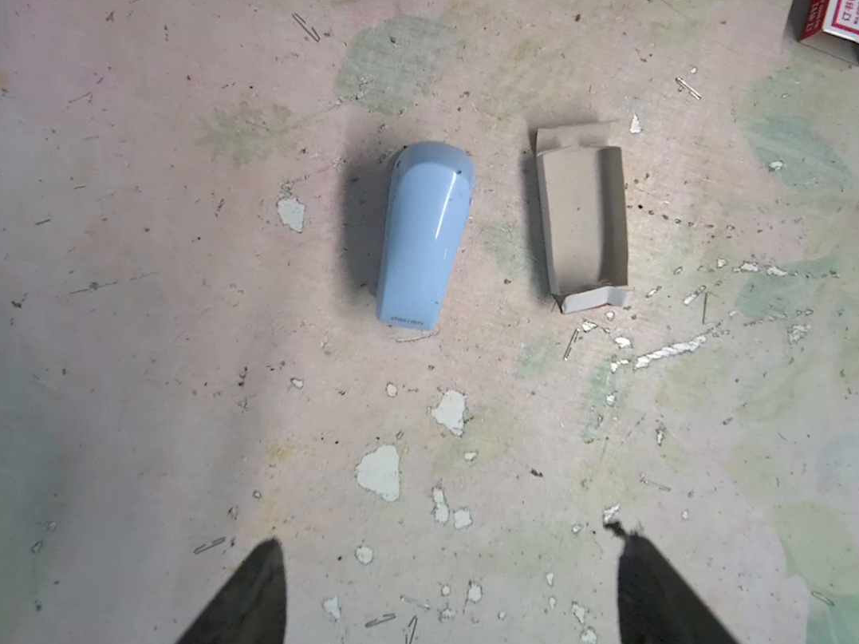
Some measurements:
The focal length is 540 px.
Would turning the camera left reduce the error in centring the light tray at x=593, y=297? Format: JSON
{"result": "no"}

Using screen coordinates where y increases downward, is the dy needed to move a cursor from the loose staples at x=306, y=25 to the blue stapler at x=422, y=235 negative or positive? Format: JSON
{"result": "positive"}

